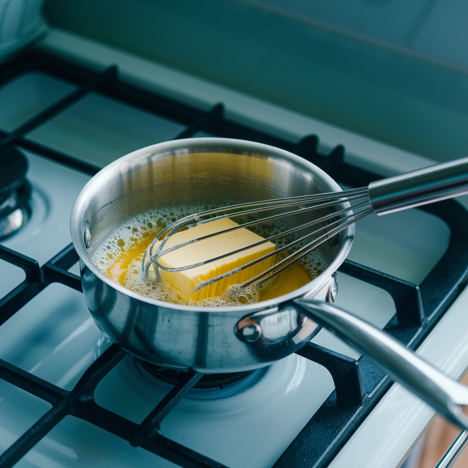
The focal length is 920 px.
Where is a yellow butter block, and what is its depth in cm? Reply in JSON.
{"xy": [211, 252], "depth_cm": 53.6}
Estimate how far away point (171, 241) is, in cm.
55.0
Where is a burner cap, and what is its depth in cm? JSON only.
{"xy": [202, 381], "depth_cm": 53.0}
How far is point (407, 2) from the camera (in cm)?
66.3
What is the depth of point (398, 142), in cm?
72.8
